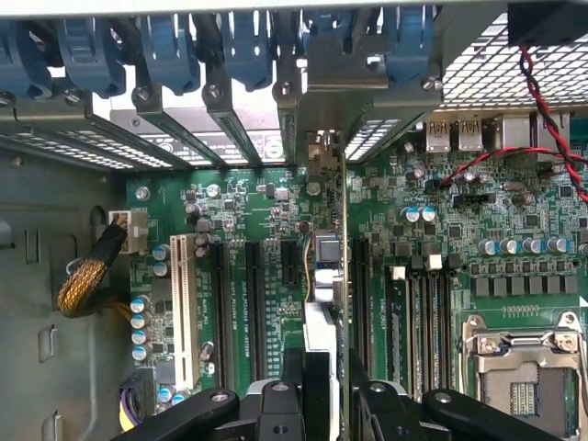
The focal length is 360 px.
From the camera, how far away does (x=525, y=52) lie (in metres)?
0.093

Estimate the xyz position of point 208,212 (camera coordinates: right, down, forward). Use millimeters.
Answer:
(-50, -7, 214)

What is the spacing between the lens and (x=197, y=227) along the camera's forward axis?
0.696ft

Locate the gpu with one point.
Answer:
(333, 275)

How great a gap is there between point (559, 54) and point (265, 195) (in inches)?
5.78

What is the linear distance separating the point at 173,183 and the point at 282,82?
0.131m

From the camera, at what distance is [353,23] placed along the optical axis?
9.2 centimetres

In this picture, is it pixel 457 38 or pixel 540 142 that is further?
pixel 540 142

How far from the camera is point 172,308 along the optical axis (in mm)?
213

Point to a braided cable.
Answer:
(87,281)

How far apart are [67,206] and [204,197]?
0.231 ft

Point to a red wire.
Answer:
[541,101]

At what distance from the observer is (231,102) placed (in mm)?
105

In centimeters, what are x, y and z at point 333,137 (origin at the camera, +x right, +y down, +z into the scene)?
(1.5, -3.2, 13.4)

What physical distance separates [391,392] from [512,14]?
0.320 feet

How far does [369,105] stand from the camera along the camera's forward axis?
0.106m

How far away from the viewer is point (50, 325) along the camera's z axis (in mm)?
157

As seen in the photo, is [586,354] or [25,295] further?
[586,354]

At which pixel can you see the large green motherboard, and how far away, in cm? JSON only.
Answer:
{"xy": [230, 201], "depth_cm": 21.3}

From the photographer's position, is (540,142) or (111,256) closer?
(111,256)

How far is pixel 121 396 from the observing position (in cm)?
18.8
